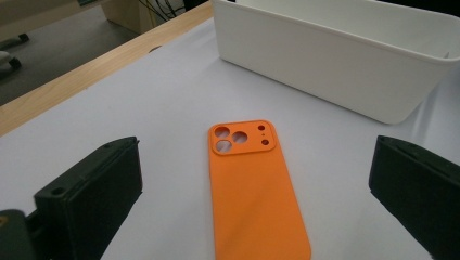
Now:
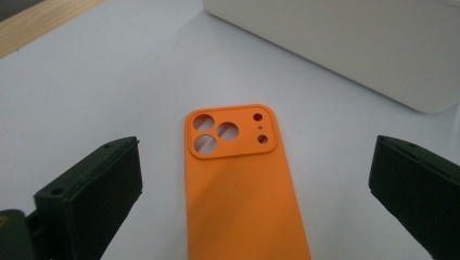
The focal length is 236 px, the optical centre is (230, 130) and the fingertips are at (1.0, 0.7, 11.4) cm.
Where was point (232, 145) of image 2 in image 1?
[243, 146]
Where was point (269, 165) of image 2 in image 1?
[270, 159]
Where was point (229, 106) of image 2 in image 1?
[240, 121]
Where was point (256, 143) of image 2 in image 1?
[260, 144]
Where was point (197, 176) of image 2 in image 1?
[219, 167]
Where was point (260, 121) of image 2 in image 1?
[263, 130]
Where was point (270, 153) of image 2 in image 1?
[271, 151]
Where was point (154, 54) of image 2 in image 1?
[183, 89]
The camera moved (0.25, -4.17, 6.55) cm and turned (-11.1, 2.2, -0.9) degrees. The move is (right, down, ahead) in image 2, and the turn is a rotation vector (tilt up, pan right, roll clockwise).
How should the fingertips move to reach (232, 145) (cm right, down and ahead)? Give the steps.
Same point in image 1: (243, 146)
Lens distortion: small
With the camera's turn undone = (243, 146) rotated by (11.1, -2.2, 0.9) degrees = (234, 100)
Disparity in y = 100 - 145 = -45 px
Pixels from centre = 100 - 130 = -30 px
Depth = (focal length * move down - pixels from centre * move ahead) / disparity = (236 * (-4.17) - (-30) * 6.55) / (-45) = (-984.12 - (-196.5)) / (-45) = -787.62 / (-45) = 17.5 cm
Right of the camera = (x - centre x) * depth / focal length = (232 - 230) * 17.5 / 236 = 0.1 cm
Down from the camera = (y - centre y) * depth / focal length = (145 - 130) * 17.5 / 236 = 1.1 cm
From the fingertips = (right, down, depth) - fingertips = (0.1, 1.1, 17.5) - (1.0, 0.7, 11.4) = (-0.9, 0.4, 6.1) cm
If I closed now, would that point be between the fingertips? no
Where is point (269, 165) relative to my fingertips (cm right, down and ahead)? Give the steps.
Same point in image 1: (270, 159)
Lens distortion: small
With the camera's turn undone = (270, 159) rotated by (11.1, -2.2, 0.9) degrees = (260, 114)
Disparity in y = 114 - 165 = -51 px
Pixels from centre = 114 - 130 = -16 px
Depth = (focal length * move down - pixels from centre * move ahead) / disparity = (236 * (-4.17) - (-16) * 6.55) / (-51) = (-984.12 - (-104.8)) / (-51) = -879.32 / (-51) = 17.2 cm
Right of the camera = (x - centre x) * depth / focal length = (269 - 230) * 17.2 / 236 = 2.8 cm
Down from the camera = (y - centre y) * depth / focal length = (165 - 130) * 17.2 / 236 = 2.6 cm
From the fingertips = (right, down, depth) - fingertips = (2.8, 2.6, 17.2) - (1.0, 0.7, 11.4) = (1.8, 1.9, 5.8) cm
If I closed now, would that point be between the fingertips? no
